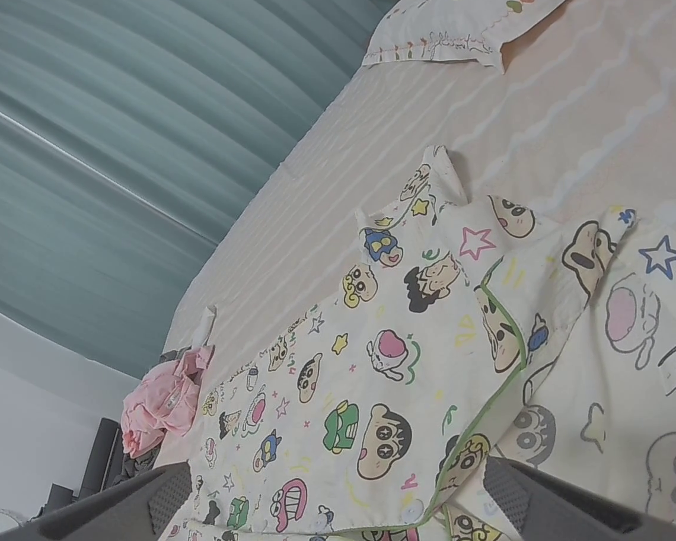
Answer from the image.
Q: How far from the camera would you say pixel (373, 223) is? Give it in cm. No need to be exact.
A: Roughly 34 cm.
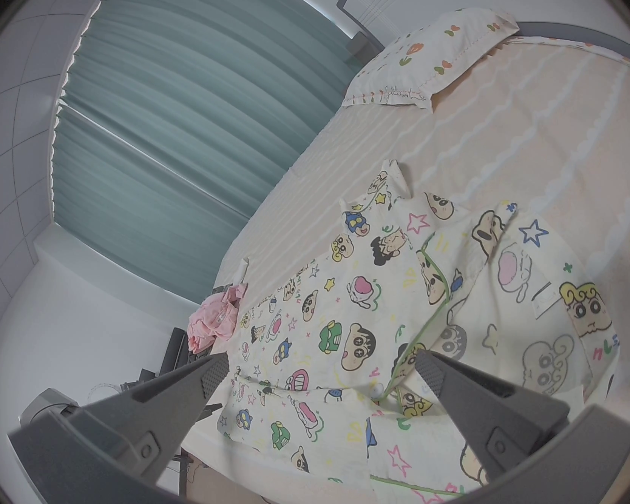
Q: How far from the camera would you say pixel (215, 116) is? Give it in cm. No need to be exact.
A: Roughly 119 cm.
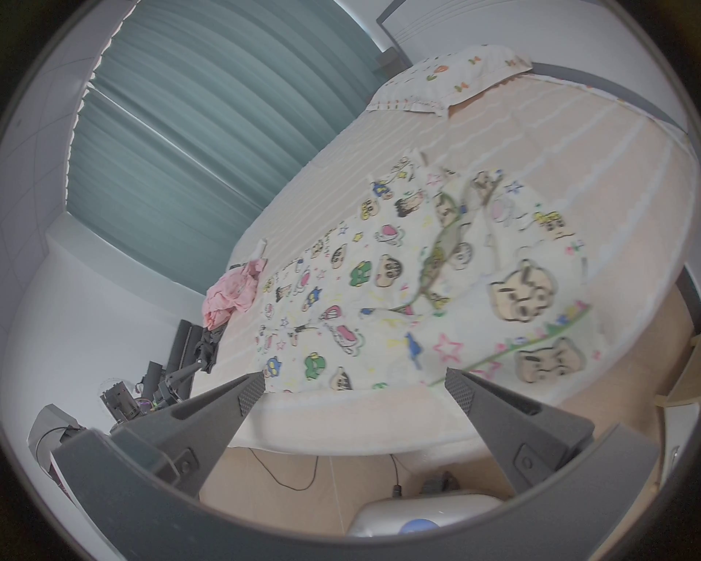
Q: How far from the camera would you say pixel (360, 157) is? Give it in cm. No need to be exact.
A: Roughly 57 cm.
